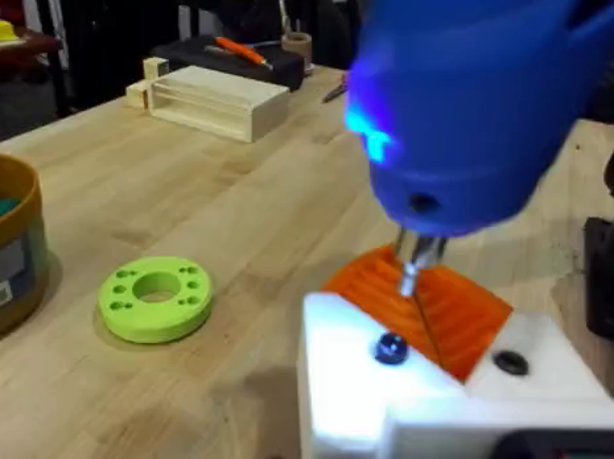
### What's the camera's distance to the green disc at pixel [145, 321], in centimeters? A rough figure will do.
35 centimeters

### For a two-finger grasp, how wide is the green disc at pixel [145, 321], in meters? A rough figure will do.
0.08 meters

